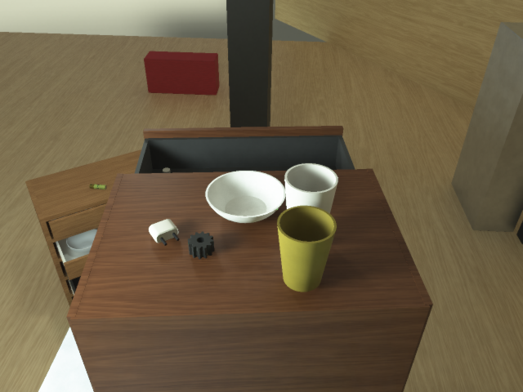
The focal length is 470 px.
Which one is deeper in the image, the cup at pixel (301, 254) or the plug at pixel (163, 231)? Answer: The plug
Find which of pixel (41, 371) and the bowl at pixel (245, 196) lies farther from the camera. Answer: Pixel (41, 371)
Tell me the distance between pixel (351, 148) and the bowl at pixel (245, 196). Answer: 257.8 cm
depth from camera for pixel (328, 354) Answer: 63.5 cm
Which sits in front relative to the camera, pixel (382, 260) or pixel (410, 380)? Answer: Pixel (382, 260)
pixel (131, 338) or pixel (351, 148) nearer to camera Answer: Pixel (131, 338)
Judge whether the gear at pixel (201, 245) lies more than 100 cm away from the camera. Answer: No
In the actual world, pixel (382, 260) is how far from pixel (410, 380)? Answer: 137.6 cm
